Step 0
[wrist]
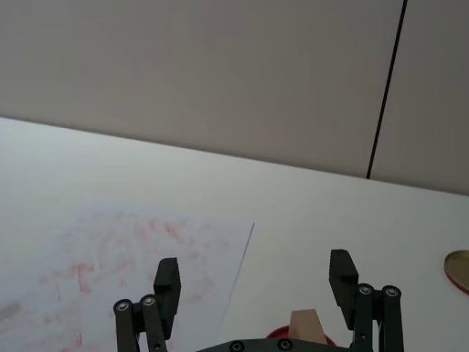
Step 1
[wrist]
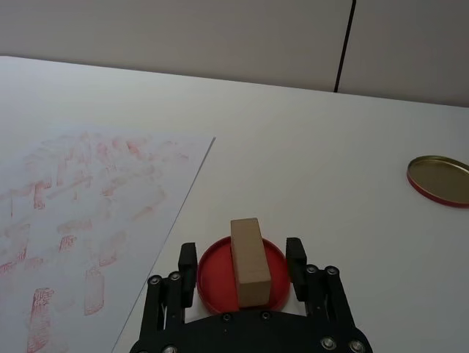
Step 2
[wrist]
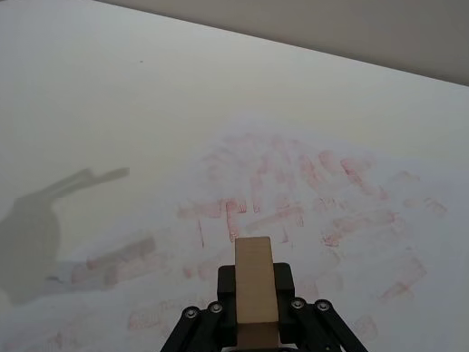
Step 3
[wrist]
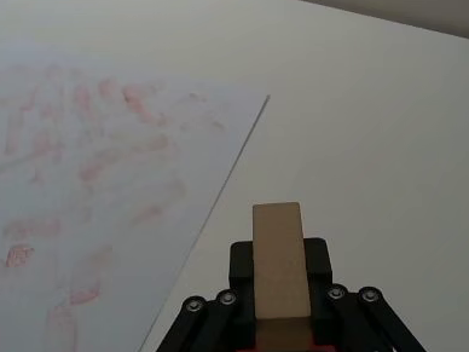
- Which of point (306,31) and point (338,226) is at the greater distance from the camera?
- Point (306,31)
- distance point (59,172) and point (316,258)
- Around 0.175 m
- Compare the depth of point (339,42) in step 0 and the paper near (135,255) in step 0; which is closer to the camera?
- The paper near (135,255) in step 0
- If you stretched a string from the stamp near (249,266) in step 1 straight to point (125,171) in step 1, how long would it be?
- Around 0.185 m
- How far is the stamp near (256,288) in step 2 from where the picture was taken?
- Around 0.156 m
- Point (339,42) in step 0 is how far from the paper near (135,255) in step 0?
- Around 0.336 m
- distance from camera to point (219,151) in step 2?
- Around 0.298 m
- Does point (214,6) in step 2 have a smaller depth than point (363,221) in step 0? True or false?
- False
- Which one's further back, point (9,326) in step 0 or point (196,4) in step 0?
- Point (196,4) in step 0
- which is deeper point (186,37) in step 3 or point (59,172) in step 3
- Point (186,37) in step 3
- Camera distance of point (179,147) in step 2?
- Around 0.307 m
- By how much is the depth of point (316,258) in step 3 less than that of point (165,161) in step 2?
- 0.130 m
